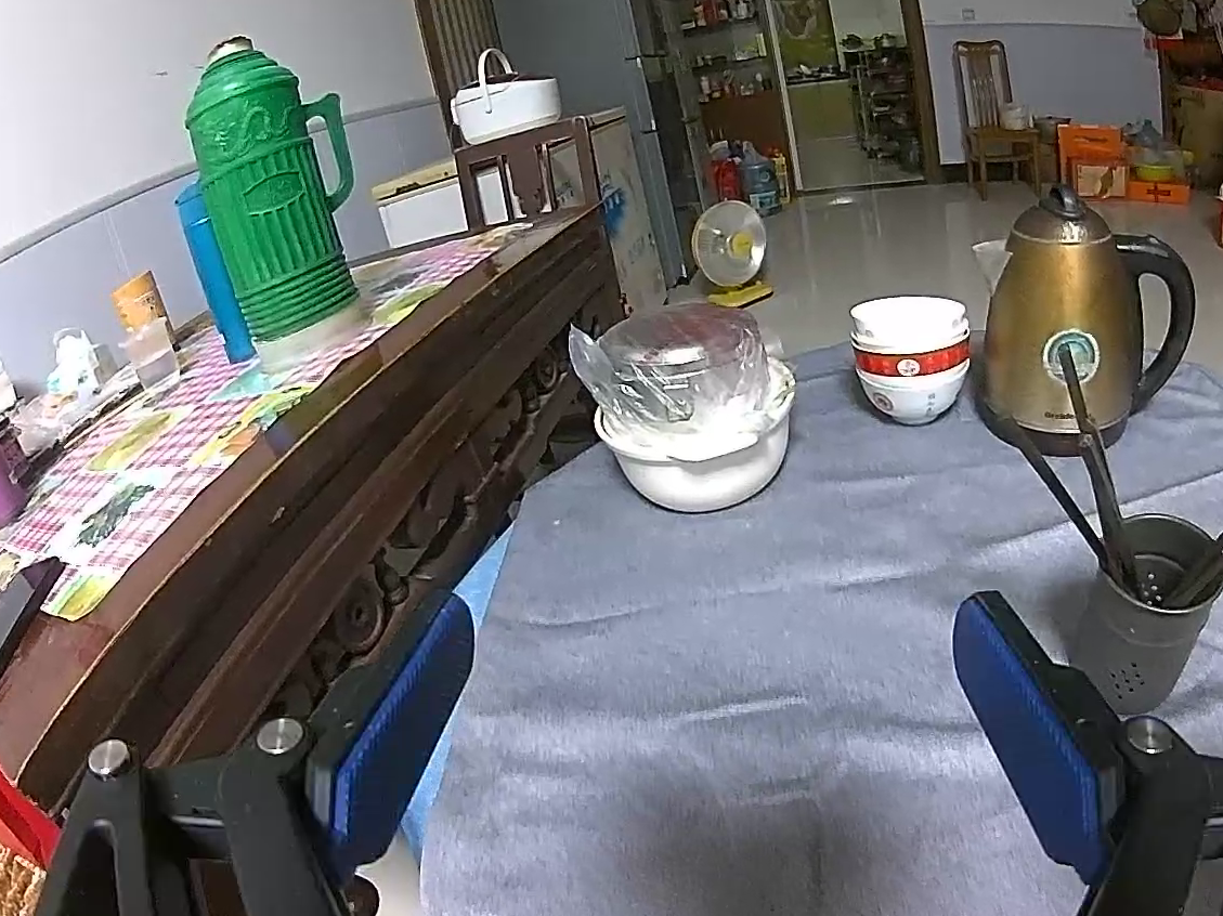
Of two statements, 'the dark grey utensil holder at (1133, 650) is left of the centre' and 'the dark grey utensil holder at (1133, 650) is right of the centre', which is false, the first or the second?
the first
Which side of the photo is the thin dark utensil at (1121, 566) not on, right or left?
left
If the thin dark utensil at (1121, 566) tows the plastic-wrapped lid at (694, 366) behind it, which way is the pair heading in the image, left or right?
right
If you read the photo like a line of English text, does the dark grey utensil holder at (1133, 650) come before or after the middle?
after
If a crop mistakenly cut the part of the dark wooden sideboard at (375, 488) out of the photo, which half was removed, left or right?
left
